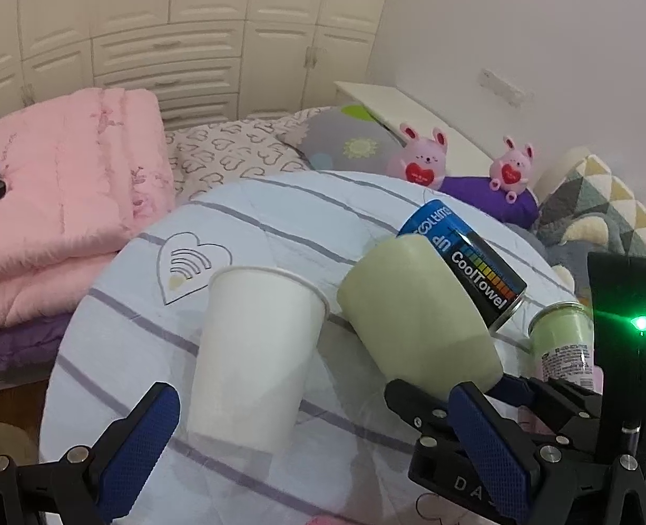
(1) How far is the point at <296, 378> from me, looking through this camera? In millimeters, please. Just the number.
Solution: 157
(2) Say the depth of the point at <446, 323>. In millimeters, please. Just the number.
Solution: 175
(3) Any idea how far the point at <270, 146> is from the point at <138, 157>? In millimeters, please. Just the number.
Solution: 585
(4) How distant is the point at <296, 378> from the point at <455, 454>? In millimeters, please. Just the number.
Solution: 88
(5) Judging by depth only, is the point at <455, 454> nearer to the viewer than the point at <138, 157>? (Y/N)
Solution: Y.
